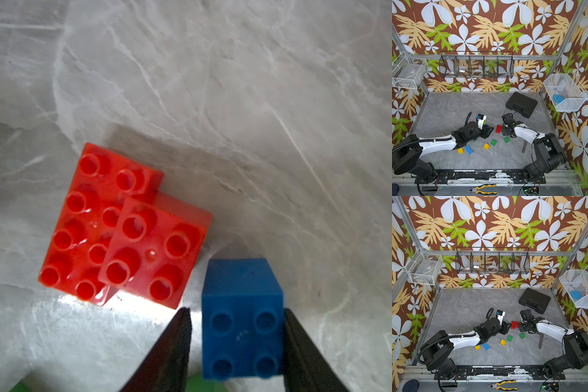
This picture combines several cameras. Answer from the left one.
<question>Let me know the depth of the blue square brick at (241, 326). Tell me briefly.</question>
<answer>7.9 centimeters or so.</answer>
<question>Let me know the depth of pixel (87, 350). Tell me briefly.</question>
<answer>13.4 centimeters or so.</answer>
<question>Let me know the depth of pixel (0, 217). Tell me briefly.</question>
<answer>13.5 centimeters or so.</answer>
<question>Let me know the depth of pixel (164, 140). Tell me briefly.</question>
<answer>12.1 centimeters or so.</answer>
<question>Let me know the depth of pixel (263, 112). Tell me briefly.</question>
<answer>11.3 centimeters or so.</answer>
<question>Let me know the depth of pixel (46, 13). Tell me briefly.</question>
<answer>12.5 centimeters or so.</answer>
